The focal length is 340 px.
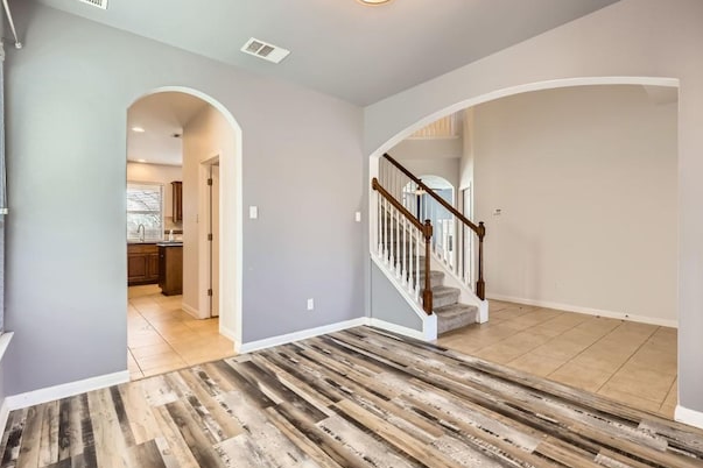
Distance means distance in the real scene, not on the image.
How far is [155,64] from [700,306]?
14.4 feet

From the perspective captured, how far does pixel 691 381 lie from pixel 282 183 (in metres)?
3.60

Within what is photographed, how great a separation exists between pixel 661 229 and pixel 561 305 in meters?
1.61

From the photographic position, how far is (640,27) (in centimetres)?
235

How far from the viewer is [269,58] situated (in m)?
3.19

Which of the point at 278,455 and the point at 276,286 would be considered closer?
the point at 278,455

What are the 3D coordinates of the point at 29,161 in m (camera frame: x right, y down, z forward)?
(-2.25, -0.51, 2.35)

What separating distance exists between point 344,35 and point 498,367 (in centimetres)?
322

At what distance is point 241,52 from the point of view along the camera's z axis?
3.06 meters

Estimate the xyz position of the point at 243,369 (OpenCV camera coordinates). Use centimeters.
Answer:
(-96, 120, 299)

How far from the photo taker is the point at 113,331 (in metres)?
2.68

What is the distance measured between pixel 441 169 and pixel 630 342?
5.22m

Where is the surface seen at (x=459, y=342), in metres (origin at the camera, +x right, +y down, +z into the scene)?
(1.18, 1.19, 3.71)

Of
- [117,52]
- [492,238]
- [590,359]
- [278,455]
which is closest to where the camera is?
[278,455]

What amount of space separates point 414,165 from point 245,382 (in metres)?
6.46

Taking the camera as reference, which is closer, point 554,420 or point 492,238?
point 554,420

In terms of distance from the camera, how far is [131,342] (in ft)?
12.0

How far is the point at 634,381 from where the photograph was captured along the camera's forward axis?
2800 mm

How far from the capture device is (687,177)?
2208 mm

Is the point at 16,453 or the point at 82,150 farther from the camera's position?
the point at 82,150

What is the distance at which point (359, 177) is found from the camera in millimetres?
4428

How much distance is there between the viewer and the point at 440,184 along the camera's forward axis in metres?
9.78

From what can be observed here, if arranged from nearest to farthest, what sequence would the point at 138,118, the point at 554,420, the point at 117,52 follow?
the point at 554,420 < the point at 117,52 < the point at 138,118
